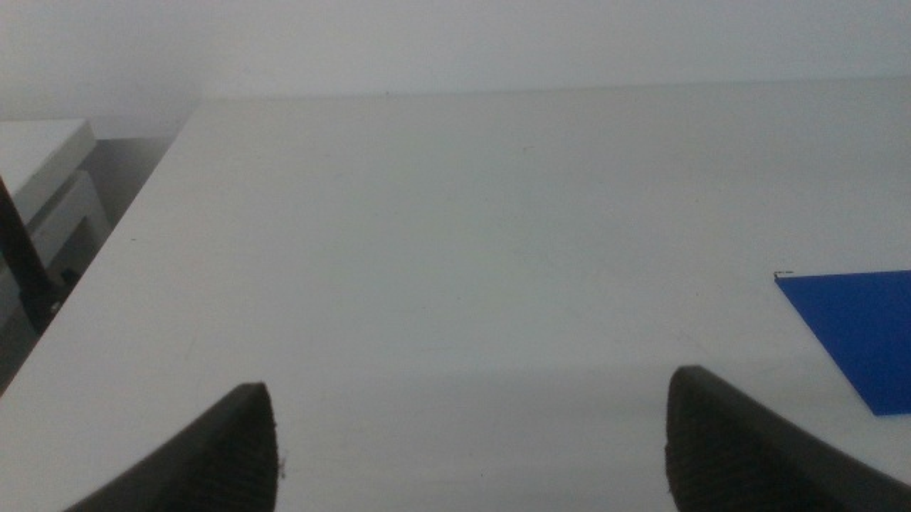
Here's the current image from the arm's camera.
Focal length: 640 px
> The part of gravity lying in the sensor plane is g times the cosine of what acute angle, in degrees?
Around 34°
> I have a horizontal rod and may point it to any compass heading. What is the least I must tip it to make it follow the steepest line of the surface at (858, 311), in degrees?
Around 1°
